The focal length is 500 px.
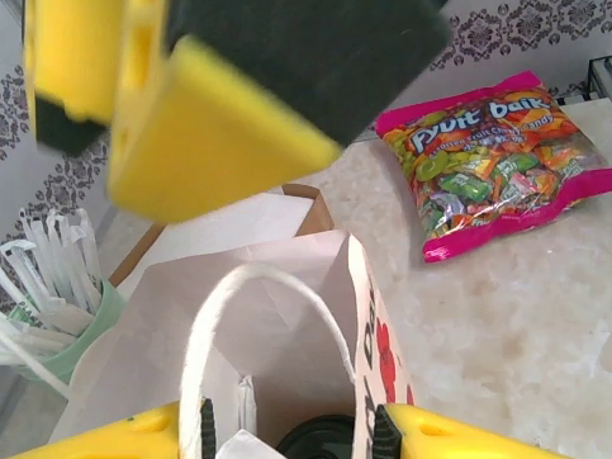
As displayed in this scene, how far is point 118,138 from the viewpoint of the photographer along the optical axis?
0.289 ft

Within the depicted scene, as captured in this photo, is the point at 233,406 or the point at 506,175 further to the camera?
the point at 506,175

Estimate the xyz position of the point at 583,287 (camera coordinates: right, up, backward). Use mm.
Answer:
(251, -52, -454)

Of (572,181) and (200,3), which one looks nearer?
(200,3)

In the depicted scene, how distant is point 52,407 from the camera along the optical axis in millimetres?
552

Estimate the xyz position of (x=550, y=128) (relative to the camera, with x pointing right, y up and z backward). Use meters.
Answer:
(0.261, 0.107, -0.540)

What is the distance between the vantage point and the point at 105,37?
0.449 feet

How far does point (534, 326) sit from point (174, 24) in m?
0.452

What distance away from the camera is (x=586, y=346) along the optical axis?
417mm

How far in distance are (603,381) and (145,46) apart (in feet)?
1.428

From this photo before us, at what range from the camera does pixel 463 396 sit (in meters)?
0.420

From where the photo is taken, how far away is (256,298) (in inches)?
10.56

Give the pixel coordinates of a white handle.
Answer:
(275, 274)

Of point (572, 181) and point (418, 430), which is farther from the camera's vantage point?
point (572, 181)

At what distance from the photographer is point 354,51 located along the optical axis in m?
0.076

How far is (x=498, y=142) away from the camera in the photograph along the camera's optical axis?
1.775ft

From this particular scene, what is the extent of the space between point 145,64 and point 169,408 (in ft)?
0.191

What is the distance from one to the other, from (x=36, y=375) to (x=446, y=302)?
1.238 ft
